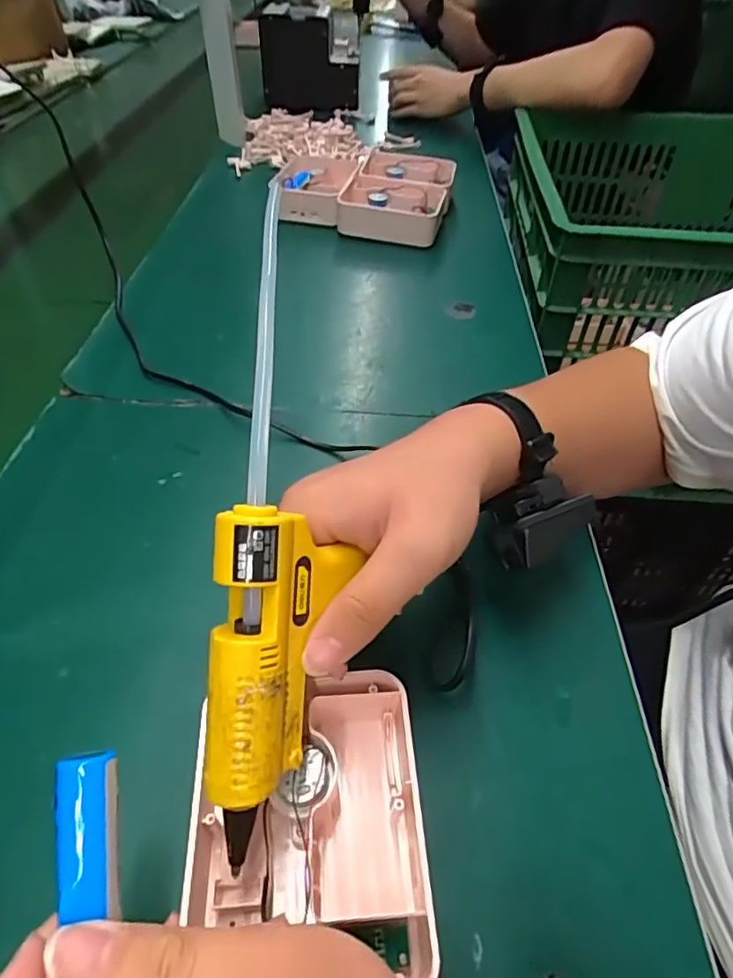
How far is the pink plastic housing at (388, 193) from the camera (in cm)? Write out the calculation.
Endpoints: (343, 189), (448, 207)
Actual size ≈ 14.4 cm
Size in pixels = √((448 − 343)² + (207 − 189)²) = 107 px
Focal length ≈ 570 px
Distance from the camera = focal length × actual size ÷ size in pixels = 570 × 14.4 ÷ 107 = 76.7 cm
